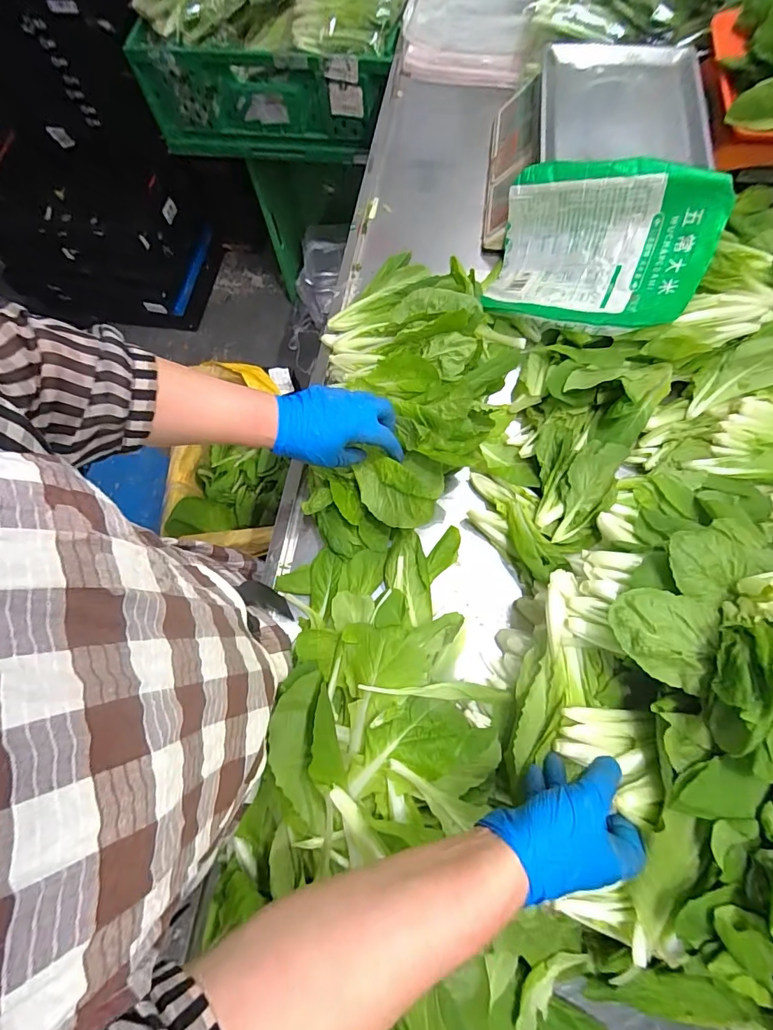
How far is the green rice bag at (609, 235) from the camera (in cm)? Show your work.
Edge pixels: (484, 307), (730, 177)
Real size ≈ 38.8 cm
Apparent size = √((730 - 484)² + (307 - 177)²) = 278 px
Focal length ≈ 450 px
Distance from the camera = focal length × real size / apparent size = 450 × 38.8 / 278 = 62.8 cm
